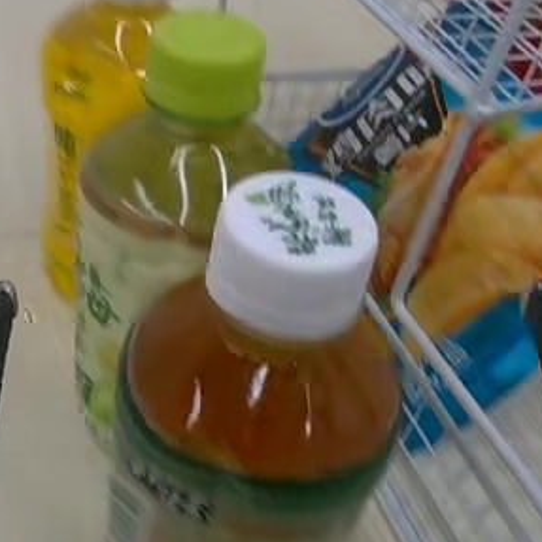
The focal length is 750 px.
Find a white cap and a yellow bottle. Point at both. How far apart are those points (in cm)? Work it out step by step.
White cap: at (295, 237), depth ~ 13.5 cm
Yellow bottle: at (95, 51), depth ~ 25.1 cm
Difference in the image plane ~ 8.2 cm
Depth difference = 25.1 - 13.5 = 11.6 cm
Distance = sqrt(difference in the image plane**2 + depth difference**2) = sqrt(8.2**2 + 11.6**2) = 14.2 cm
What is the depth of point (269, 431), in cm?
14.2
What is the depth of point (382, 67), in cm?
33.6
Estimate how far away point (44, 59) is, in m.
0.264
